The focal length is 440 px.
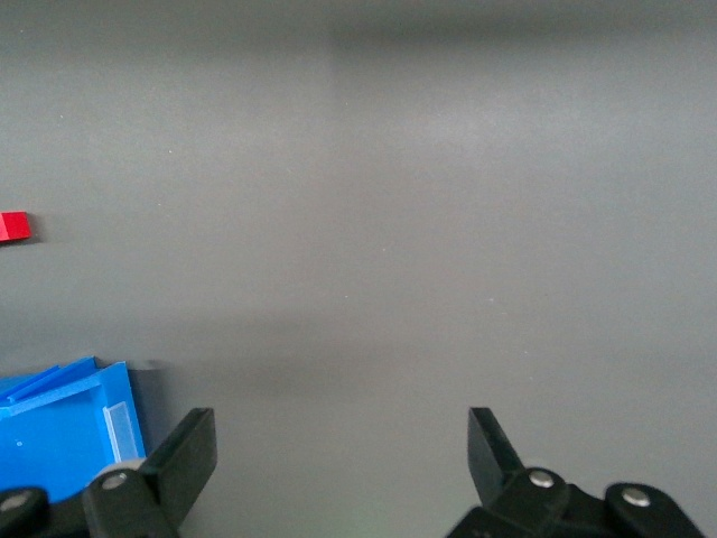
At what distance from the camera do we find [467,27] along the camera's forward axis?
0.507 metres

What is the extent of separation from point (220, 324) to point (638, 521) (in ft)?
1.838

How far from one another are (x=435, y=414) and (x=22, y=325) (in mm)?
592

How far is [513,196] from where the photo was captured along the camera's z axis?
538mm

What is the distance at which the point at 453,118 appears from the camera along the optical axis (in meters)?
0.526

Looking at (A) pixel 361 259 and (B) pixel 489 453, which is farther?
(A) pixel 361 259

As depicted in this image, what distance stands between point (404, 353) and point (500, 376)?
131 millimetres

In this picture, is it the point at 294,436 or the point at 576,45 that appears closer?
the point at 576,45

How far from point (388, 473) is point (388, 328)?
0.704 ft

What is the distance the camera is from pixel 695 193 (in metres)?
0.525

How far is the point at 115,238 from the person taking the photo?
577 mm

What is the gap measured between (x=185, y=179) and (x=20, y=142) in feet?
0.736

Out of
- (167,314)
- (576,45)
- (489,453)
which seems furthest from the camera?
(167,314)

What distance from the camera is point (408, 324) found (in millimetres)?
575

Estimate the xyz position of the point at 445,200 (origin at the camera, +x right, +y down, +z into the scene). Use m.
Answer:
(0.105, -0.089, 0.544)

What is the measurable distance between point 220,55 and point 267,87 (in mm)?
70

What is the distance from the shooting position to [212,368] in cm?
60.2

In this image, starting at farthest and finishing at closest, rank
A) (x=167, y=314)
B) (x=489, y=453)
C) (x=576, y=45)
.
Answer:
(x=167, y=314) → (x=576, y=45) → (x=489, y=453)

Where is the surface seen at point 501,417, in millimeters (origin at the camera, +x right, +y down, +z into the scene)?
(191, 200, 589)

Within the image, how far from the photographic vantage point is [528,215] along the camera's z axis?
1.776ft

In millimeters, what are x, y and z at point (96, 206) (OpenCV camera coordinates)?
(-351, -85, 571)

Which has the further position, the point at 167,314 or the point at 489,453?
the point at 167,314

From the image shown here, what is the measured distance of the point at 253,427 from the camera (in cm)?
61.4
